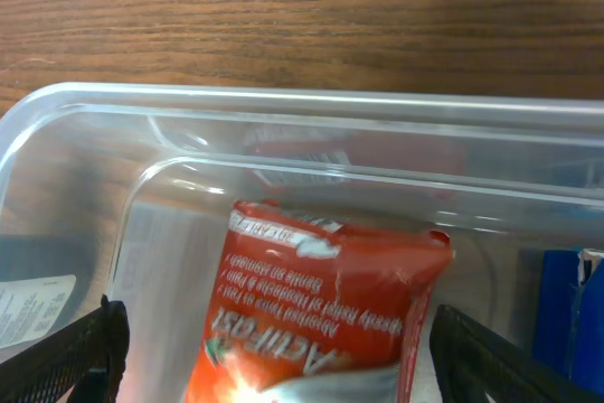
Which side of the image centre has room free of the blue carton at (586,343), left or right?
left

Mirror this picture across its vertical midline: is the blue carton at (586,343) now right or left of centre?
left

